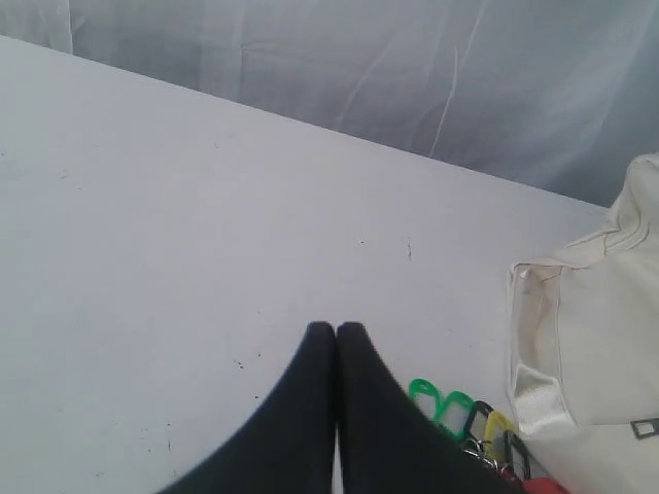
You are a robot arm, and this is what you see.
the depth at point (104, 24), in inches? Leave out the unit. 32.2
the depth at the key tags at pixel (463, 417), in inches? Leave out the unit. 13.5
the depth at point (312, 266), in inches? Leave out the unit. 17.6
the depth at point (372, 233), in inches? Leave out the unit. 20.5
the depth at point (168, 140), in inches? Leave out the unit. 23.0
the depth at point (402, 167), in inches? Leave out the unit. 27.0
